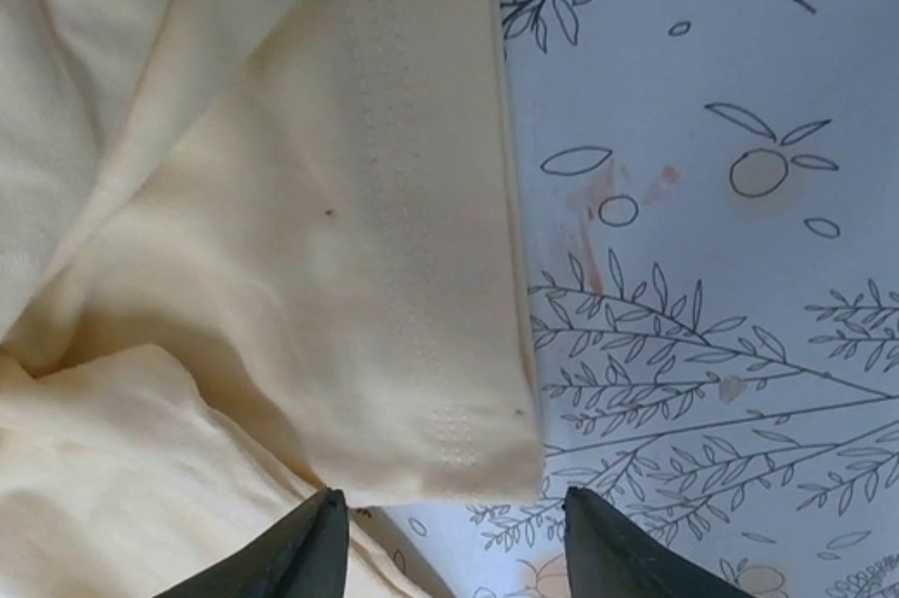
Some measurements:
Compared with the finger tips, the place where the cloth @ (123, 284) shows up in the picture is higher.
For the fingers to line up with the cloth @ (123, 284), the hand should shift 6.7 centimetres to the left.
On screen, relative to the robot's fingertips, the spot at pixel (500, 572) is lower.
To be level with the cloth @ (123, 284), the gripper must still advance 3.4 centimetres.
